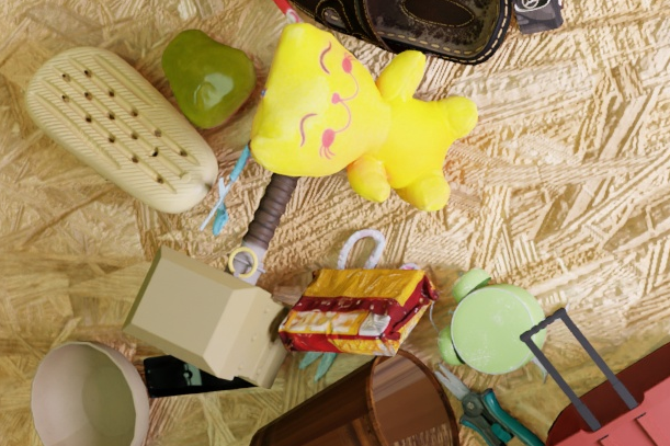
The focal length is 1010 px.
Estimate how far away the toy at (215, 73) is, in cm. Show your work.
Opposite edges: (171, 40), (240, 108)
True size parallel to the image plane ≈ 9.8 cm
Apparent size = √((240 − 171)² + (108 − 40)²) = 97 px
Depth = focal length × true size ÷ apparent size = 1010 × 9.8 ÷ 97 = 102.0 cm
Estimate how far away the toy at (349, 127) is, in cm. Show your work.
Opposite edges: (269, 69), (473, 127)
True size parallel to the image plane ≈ 18.7 cm
Apparent size = √((473 − 269)² + (127 − 69)²) = 212 px
Depth = focal length × true size ÷ apparent size = 1010 × 18.7 ÷ 212 = 89.1 cm
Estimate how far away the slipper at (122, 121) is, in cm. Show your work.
Opposite edges: (43, 64), (207, 195)
True size parallel to the image plane ≈ 21.8 cm
Apparent size = √((207 − 43)² + (195 − 64)²) = 210 px
Depth = focal length × true size ÷ apparent size = 1010 × 21.8 ÷ 210 = 104.8 cm
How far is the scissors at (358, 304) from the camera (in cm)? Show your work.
Opposite edges: (416, 266), (314, 379)
True size parallel to the image plane ≈ 15.1 cm
Apparent size = √((416 − 314)² + (379 − 266)²) = 152 px
Depth = focal length × true size ÷ apparent size = 1010 × 15.1 ÷ 152 = 100.3 cm
